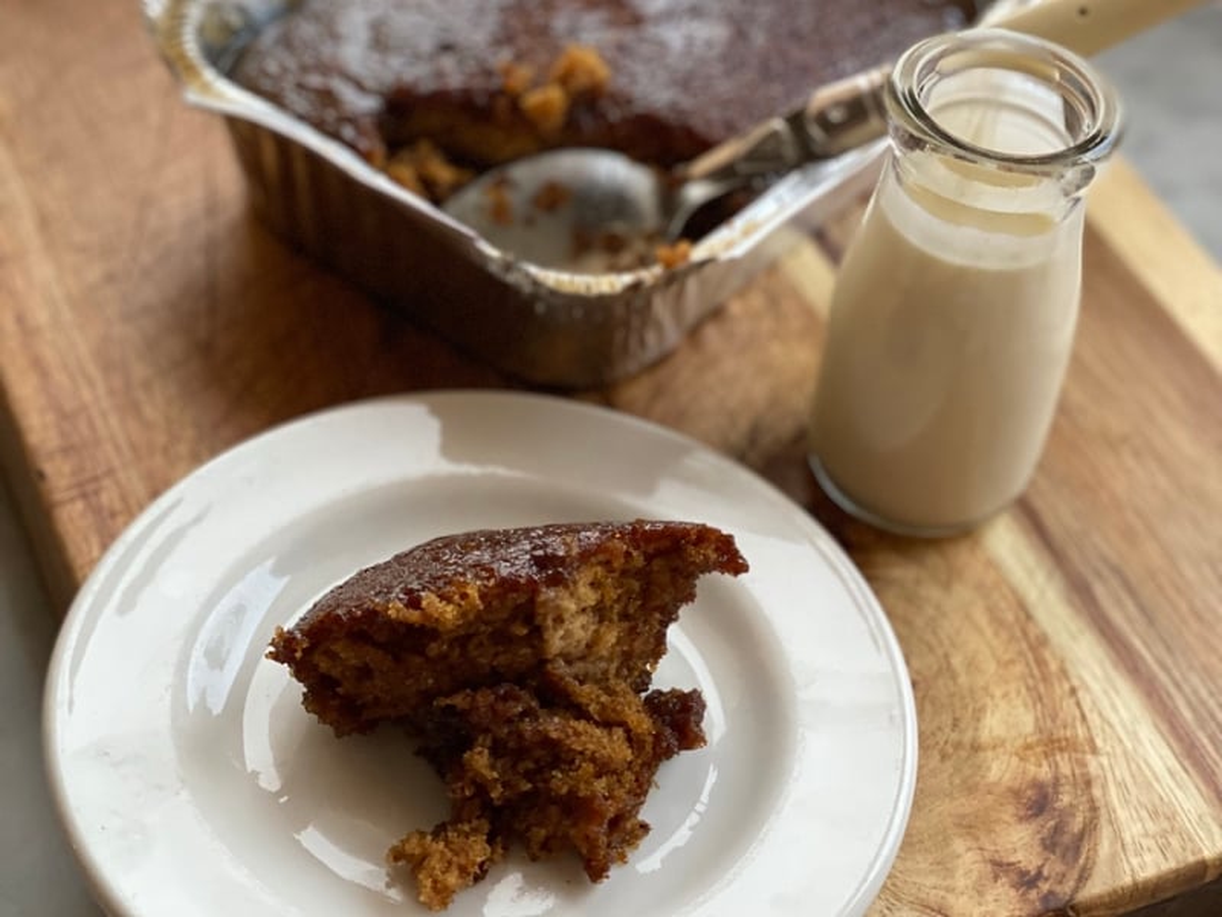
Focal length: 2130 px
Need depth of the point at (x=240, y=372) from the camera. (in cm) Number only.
52
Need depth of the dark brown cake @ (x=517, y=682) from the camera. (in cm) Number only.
43
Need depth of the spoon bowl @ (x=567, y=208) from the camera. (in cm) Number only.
54
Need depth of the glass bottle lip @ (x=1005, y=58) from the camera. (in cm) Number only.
46
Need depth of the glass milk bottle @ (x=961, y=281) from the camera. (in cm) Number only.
45
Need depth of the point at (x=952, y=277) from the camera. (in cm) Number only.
45
